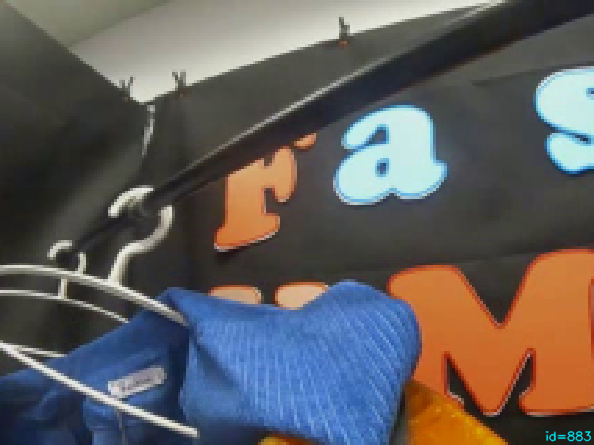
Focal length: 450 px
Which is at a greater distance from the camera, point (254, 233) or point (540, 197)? Looks like point (254, 233).
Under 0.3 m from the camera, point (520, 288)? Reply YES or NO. NO
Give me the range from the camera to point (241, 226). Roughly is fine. The depth is 1.00 m.
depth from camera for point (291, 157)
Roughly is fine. 1.02 m, roughly.
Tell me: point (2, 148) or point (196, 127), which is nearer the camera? Point (2, 148) sits closer.
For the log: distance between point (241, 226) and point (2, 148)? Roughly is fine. My estimate is 0.65 m.
